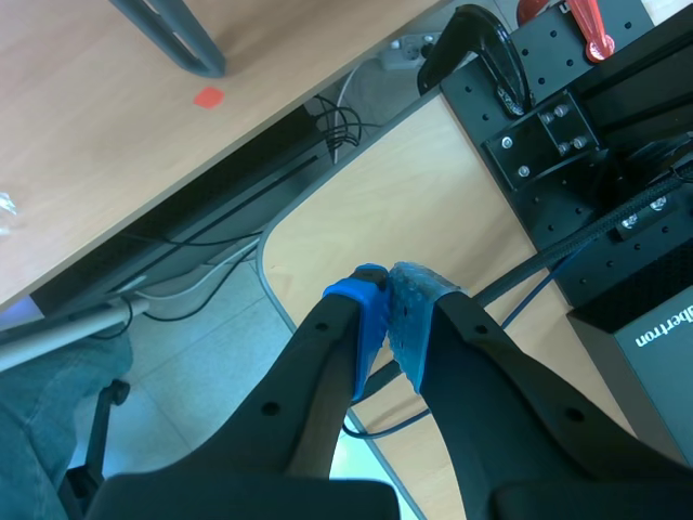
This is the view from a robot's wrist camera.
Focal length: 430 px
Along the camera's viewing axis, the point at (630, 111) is 0.286 m out.
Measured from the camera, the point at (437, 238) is 0.408 m away.
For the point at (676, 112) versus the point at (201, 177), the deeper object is the point at (201, 177).
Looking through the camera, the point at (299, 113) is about 0.563 m away.
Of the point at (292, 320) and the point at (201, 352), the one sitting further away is the point at (201, 352).
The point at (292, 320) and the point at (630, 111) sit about 0.319 m from each other.
